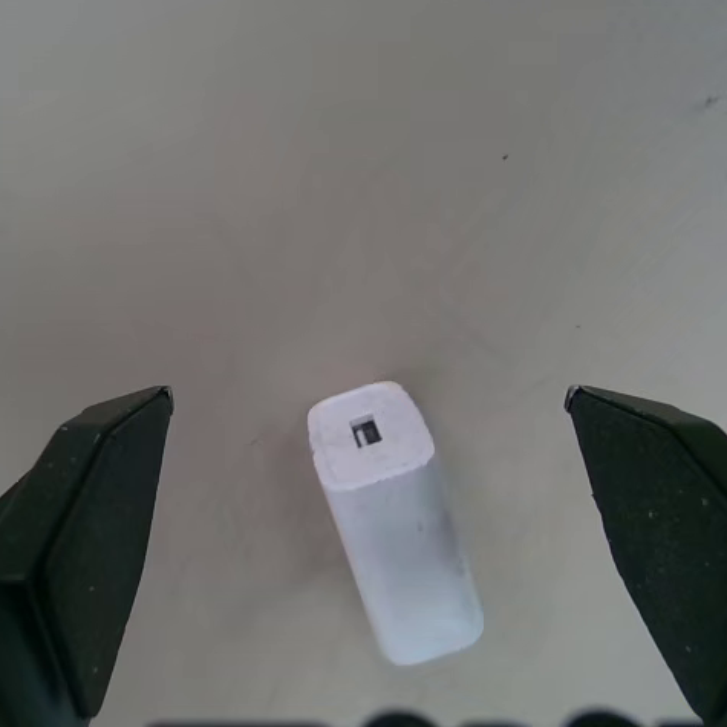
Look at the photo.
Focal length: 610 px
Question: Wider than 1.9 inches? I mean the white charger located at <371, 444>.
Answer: No

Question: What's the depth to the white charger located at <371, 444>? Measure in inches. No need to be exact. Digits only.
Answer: 5

